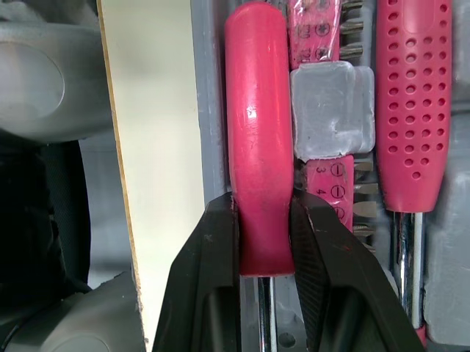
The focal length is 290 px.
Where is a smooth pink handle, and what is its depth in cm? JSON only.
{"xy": [258, 132], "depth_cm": 8.5}
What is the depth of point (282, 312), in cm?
11.3
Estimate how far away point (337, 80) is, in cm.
9.5
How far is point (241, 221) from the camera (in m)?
0.086
